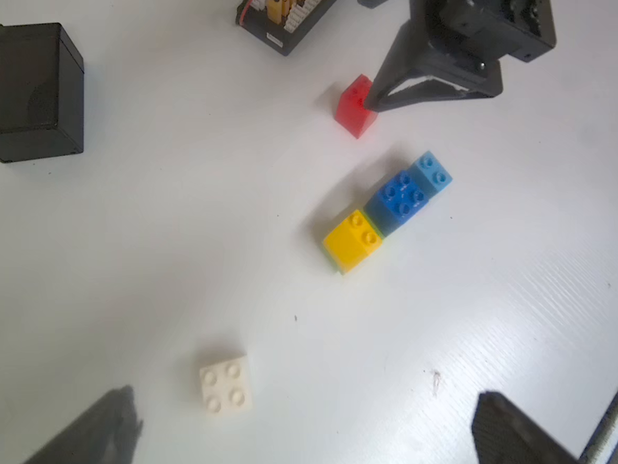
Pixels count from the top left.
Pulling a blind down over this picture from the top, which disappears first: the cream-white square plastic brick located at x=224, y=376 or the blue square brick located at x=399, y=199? The blue square brick.
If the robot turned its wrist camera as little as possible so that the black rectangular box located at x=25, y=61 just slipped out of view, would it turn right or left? Right.
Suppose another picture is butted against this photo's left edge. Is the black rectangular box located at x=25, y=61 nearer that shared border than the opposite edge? Yes.
